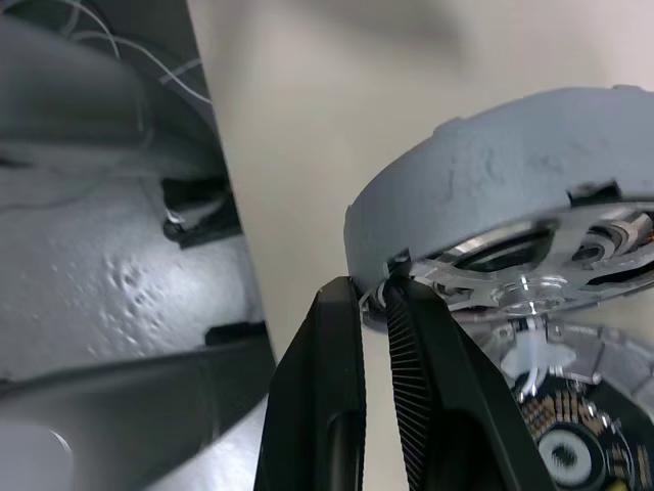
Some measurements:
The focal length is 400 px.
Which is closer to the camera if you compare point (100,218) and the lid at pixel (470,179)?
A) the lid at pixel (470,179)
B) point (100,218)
A
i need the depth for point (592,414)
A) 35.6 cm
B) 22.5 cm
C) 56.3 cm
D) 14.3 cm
D
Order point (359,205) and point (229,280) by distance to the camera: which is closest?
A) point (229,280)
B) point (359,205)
B
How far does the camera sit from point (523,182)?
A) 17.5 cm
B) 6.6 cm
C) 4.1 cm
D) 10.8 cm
B
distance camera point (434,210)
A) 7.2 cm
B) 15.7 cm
A
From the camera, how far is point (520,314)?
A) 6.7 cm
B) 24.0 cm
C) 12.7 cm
C
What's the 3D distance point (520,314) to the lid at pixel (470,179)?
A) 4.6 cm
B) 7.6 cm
B
